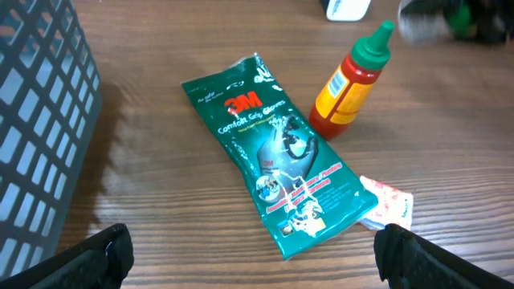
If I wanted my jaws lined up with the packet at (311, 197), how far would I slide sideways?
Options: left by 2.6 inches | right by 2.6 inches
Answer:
right by 2.6 inches
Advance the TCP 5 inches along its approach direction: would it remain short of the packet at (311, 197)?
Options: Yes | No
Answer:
Yes
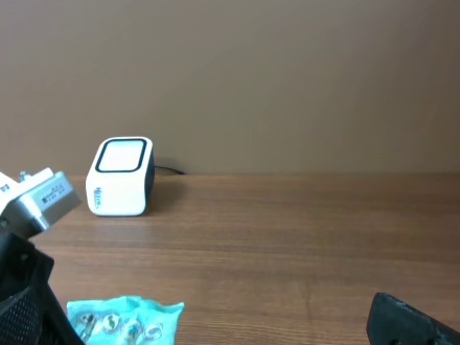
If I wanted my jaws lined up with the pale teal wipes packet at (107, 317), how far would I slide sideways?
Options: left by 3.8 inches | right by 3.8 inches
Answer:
left by 3.8 inches
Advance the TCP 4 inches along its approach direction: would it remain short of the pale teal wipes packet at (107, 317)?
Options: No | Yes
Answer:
Yes
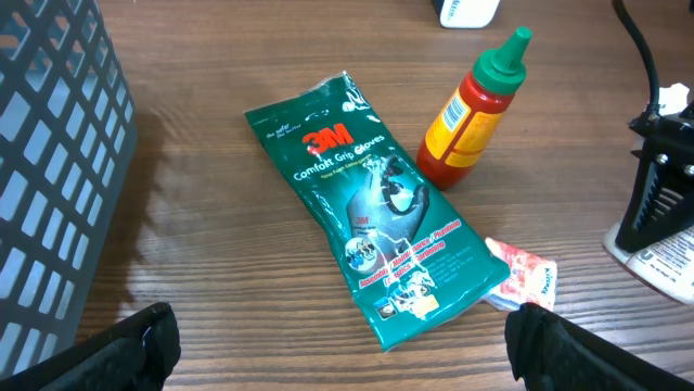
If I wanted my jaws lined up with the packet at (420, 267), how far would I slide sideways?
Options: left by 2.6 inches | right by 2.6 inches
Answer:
right by 2.6 inches
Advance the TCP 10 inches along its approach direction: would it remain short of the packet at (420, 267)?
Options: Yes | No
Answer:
No
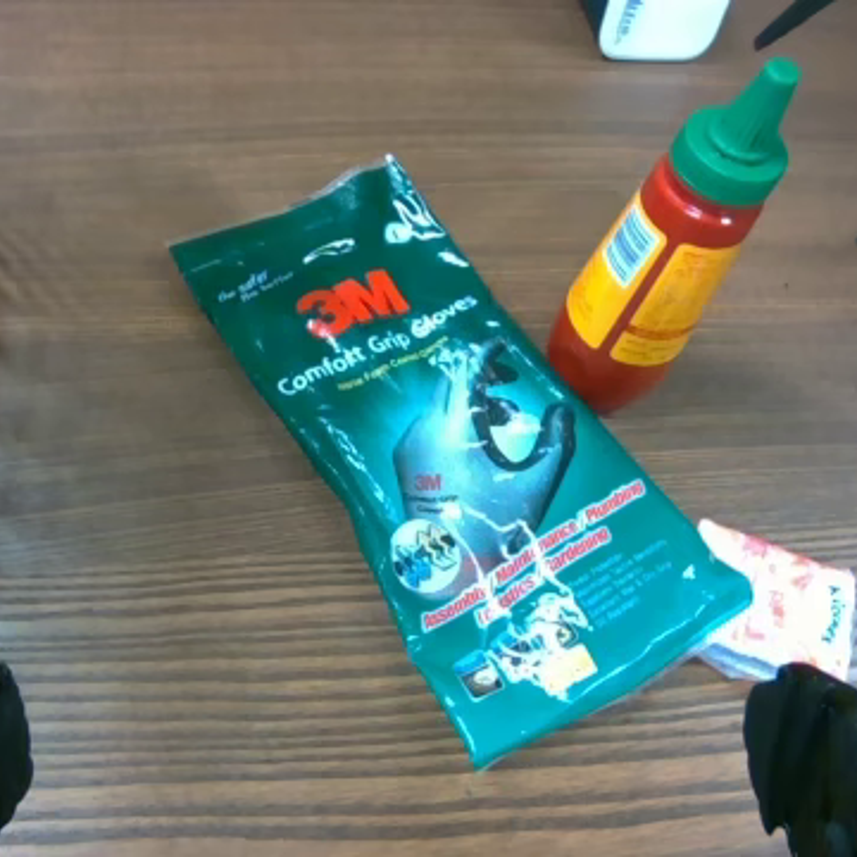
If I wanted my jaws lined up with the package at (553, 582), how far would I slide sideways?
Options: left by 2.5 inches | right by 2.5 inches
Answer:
right by 2.5 inches
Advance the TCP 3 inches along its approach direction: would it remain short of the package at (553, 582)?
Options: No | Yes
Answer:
Yes
